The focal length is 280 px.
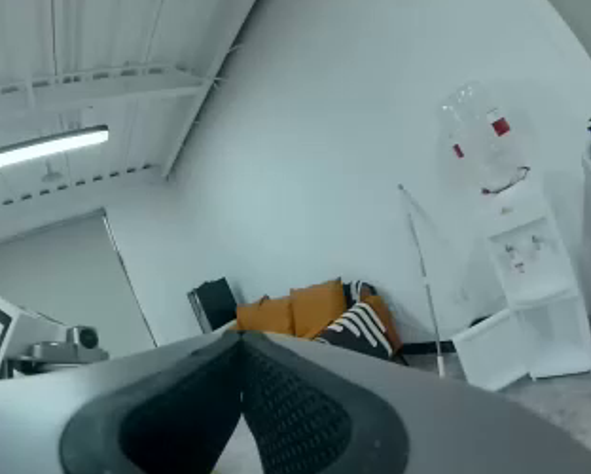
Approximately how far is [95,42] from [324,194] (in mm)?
1983

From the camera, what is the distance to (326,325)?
186.0 cm

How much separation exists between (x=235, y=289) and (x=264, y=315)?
107.4cm

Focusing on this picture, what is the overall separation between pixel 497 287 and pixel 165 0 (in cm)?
267.8

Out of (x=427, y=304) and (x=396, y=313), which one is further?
(x=396, y=313)

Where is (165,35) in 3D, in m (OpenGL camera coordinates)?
(-0.956, 1.542, -1.700)

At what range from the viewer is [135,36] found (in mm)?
1555

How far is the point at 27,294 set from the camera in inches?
101.60

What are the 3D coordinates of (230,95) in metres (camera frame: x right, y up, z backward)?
(-0.567, 1.277, -2.334)

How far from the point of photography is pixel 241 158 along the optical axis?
2537 mm

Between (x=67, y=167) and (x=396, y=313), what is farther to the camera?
(x=67, y=167)

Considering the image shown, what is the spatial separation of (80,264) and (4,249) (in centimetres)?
104.7

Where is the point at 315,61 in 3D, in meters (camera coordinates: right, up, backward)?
(0.163, 1.118, -1.648)

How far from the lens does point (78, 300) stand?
293.6cm

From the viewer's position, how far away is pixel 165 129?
2987 millimetres

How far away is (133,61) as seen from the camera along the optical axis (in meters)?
1.77

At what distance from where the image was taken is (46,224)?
279.5 centimetres

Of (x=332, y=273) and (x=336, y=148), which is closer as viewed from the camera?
(x=336, y=148)

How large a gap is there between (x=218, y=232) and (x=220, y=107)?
1478 mm

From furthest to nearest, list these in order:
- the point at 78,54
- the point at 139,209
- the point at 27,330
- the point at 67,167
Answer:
the point at 139,209
the point at 67,167
the point at 78,54
the point at 27,330

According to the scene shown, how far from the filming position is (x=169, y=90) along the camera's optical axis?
2.08 metres

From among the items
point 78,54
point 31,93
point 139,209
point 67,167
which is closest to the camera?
point 31,93

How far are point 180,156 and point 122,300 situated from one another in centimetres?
204.5
